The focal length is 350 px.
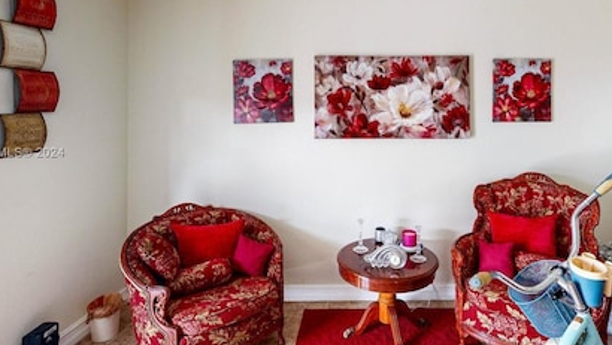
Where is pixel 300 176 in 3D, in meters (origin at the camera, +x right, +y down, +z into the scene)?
(-0.02, 0.03, 3.12)

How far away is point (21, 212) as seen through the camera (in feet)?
7.86

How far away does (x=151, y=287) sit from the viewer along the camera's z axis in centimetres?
219

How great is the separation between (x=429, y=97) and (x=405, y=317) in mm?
1812

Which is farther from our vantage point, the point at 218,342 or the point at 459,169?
the point at 459,169

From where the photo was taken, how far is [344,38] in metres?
2.96

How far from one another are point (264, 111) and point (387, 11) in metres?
1.38

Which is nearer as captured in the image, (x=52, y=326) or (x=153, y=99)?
(x=52, y=326)

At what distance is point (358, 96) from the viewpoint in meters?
2.95

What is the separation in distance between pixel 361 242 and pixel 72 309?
2.14 m

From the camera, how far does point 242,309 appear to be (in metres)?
2.27

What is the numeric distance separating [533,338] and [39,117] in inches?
131

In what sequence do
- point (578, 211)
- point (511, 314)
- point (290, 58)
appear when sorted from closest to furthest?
point (578, 211), point (511, 314), point (290, 58)

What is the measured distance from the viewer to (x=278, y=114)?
3.07m

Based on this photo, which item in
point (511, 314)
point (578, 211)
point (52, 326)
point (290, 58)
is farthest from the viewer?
point (290, 58)

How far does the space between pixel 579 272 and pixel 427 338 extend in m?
1.81

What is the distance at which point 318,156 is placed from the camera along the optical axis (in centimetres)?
308

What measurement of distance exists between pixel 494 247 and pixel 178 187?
265 cm

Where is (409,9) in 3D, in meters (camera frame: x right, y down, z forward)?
(0.92, -1.43, 2.87)

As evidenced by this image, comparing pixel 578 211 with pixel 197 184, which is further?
pixel 197 184

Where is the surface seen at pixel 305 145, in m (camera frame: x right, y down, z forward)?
(0.02, -0.25, 3.09)

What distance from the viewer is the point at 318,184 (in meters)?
3.11

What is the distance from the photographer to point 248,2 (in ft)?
9.99
